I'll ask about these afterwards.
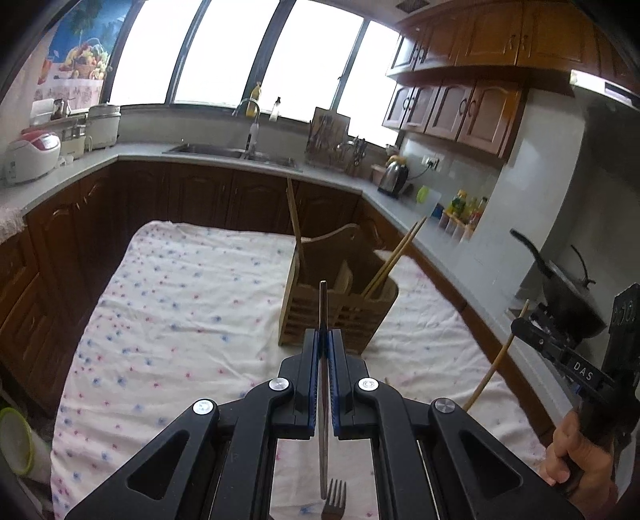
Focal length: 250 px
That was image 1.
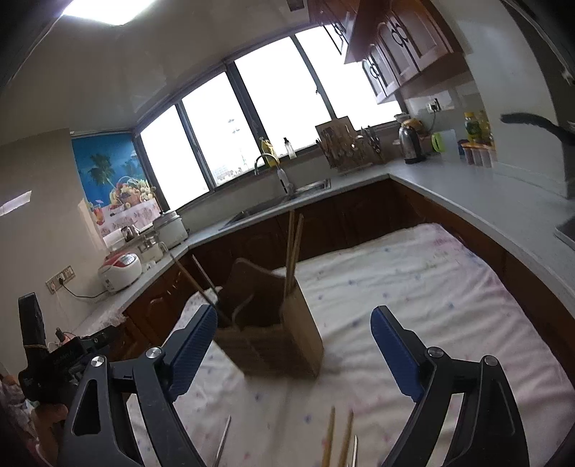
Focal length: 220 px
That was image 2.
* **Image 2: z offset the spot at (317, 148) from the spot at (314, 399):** 54.7 in
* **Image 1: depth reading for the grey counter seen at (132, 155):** 34.4 in
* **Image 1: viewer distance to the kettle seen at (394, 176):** 53.5 in
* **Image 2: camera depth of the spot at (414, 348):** 2.8 in
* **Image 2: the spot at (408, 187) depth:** 33.1 in
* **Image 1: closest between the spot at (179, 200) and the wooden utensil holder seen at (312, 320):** the wooden utensil holder seen at (312, 320)
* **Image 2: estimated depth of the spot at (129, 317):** 34.1 in
